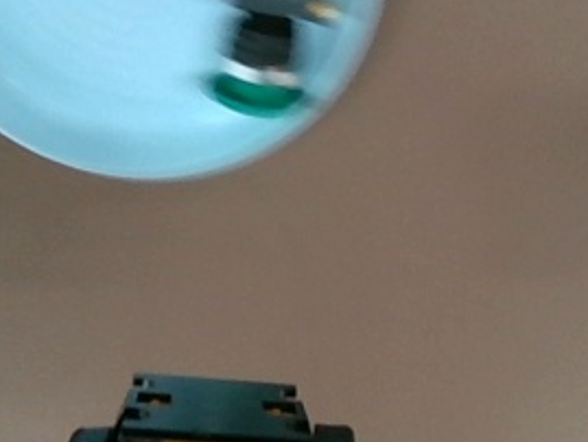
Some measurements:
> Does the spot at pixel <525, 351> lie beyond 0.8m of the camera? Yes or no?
No.
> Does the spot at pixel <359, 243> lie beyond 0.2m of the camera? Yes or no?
Yes.
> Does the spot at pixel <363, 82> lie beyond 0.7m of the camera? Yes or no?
No.
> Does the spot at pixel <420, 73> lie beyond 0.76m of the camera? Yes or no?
No.
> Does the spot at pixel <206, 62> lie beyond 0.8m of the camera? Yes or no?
No.
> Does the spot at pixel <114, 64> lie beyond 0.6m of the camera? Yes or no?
No.
